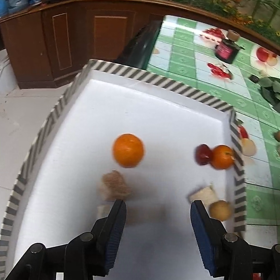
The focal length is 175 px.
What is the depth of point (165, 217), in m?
0.177
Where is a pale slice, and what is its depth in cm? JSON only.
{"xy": [202, 195], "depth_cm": 17.6}
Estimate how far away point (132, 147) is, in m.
0.169
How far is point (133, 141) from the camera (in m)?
0.171
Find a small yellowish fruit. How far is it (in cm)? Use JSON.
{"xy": [221, 210], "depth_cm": 17.8}
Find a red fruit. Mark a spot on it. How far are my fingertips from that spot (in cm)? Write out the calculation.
Where the fingertips would meet: at (157, 208), depth ≈ 13.1 cm
Red fruit: at (202, 154), depth ≈ 20.7 cm
Ahead = object depth - fingertip depth = 20.7 - 13.1 = 7.6 cm
Right of the fingertips ≈ 5.5 cm
Down from the fingertips ≈ -4.5 cm
Total distance = √(ahead² + right² + down²) = √(7.6² + 5.5² + (-4.5)²) = 10.4 cm
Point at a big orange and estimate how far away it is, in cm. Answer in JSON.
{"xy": [128, 150], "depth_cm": 16.7}
